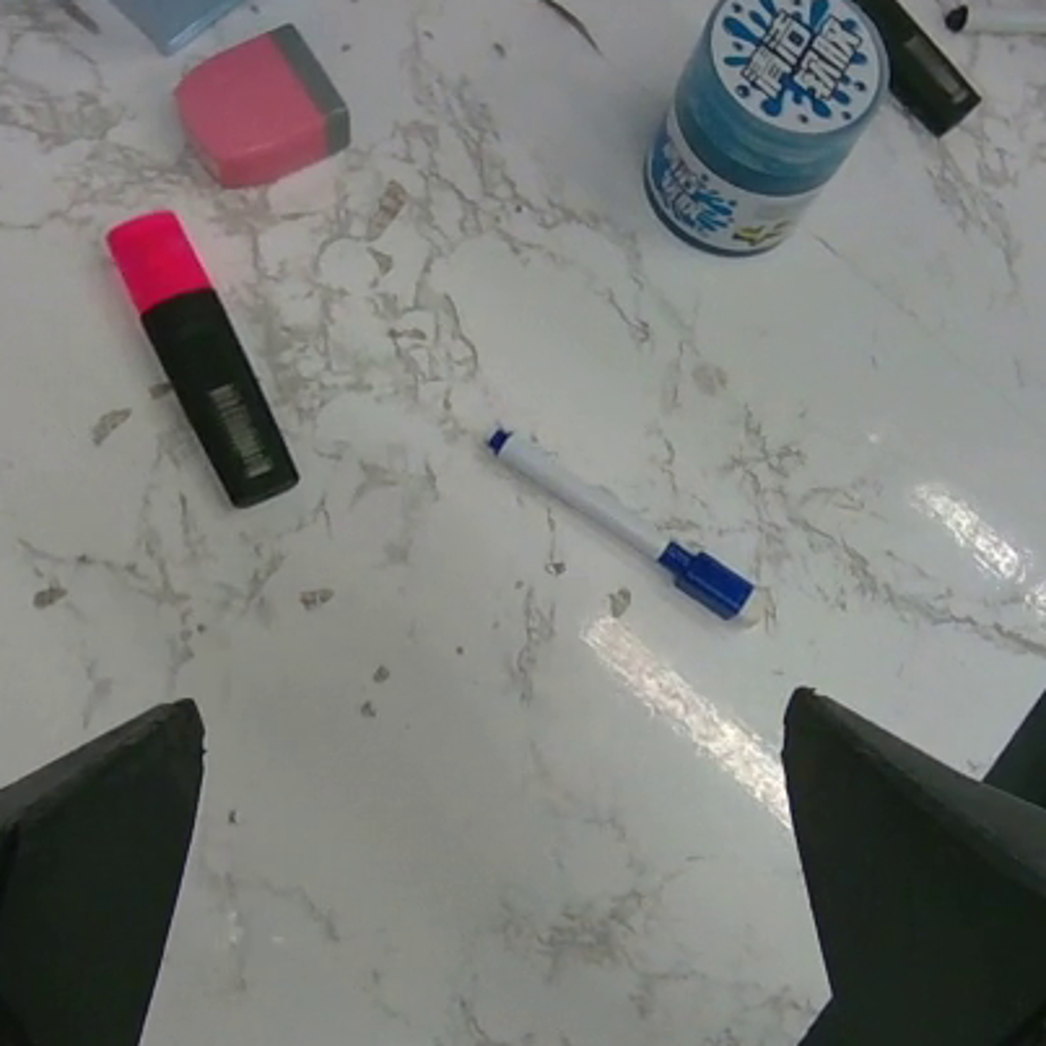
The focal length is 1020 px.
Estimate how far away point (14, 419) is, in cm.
34.0
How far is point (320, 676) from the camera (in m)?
0.336
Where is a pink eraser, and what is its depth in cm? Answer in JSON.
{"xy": [263, 112], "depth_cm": 35.3}
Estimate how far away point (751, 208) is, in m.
0.360
